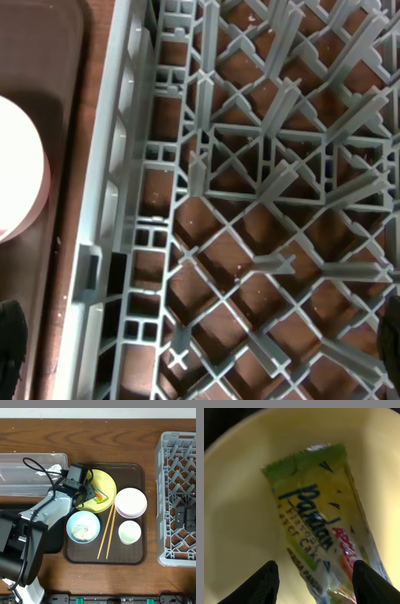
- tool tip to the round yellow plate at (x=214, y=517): 5.6cm
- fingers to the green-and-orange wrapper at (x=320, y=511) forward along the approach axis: 1.3cm
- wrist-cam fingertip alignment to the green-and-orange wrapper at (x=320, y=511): 0.5cm right / 2.8cm up
